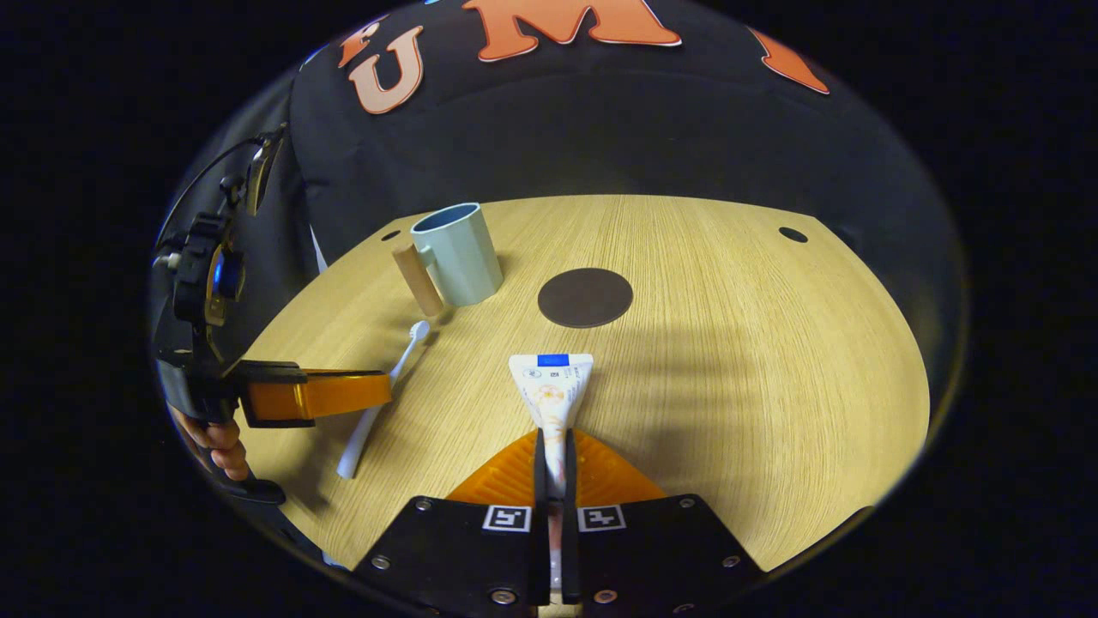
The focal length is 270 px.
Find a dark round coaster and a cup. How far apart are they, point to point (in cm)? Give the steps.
Dark round coaster: pixel (585, 297), depth ≈ 24.2 cm
Cup: pixel (448, 254), depth ≈ 22.4 cm
Offset in the image plane ≈ 12.8 cm
Depth offset = 24.2 - 22.4 = 1.8 cm
Total distance = √(offset in the image plane² + depth offset²) = √(12.8² + 1.8²) = 12.9 cm
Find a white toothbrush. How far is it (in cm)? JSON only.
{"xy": [352, 453], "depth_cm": 13.9}
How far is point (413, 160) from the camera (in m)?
0.485
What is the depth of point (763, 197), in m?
0.337
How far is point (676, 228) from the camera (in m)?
0.318
